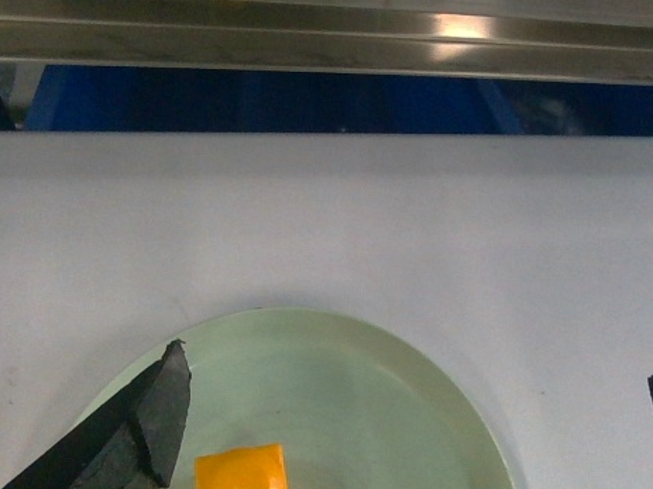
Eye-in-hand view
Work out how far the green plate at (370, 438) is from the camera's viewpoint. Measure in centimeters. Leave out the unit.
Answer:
24.1
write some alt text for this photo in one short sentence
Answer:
a wrist camera view of a round plate with a small object on it, on a white surface beside a dark gripper finger.
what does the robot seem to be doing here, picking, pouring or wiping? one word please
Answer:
picking
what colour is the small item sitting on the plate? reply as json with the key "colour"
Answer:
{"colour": "orange"}
